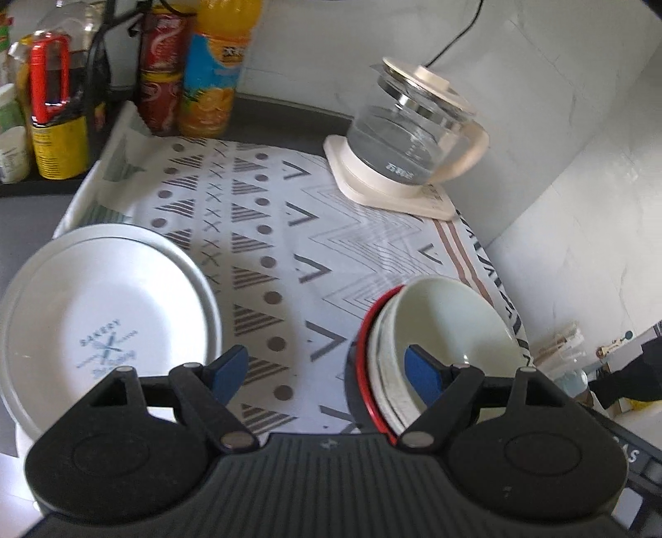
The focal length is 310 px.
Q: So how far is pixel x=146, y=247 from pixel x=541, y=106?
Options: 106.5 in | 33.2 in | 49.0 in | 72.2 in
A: 33.2 in
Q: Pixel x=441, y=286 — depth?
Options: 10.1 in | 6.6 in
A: 10.1 in
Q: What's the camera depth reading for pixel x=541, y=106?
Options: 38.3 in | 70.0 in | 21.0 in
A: 21.0 in
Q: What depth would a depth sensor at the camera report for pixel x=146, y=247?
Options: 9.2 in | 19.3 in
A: 9.2 in
